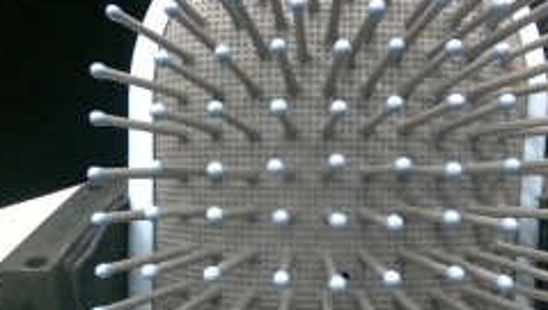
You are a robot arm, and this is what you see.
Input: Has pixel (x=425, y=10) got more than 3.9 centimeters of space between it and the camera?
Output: yes
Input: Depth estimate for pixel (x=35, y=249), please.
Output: around 7.2 centimeters
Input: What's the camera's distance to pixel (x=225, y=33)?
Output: around 8.9 centimeters
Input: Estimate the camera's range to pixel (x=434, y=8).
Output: around 7.5 centimeters
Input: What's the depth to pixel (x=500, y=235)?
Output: around 8.5 centimeters
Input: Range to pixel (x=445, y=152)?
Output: around 8.6 centimeters
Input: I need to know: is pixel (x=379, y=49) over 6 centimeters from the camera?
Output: yes
